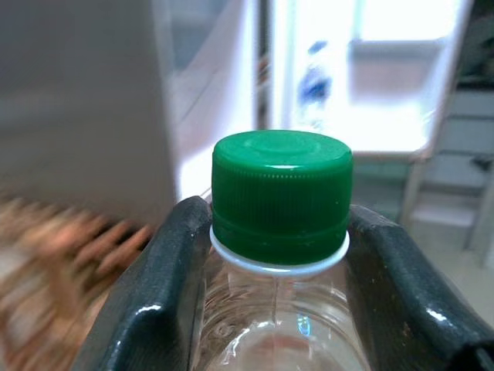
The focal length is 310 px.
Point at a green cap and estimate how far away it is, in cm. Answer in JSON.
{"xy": [282, 182], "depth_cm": 6.0}
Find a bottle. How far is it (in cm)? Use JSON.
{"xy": [276, 314], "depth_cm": 8.3}
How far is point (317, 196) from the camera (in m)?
0.062
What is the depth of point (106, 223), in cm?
48.4
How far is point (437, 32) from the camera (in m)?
0.623
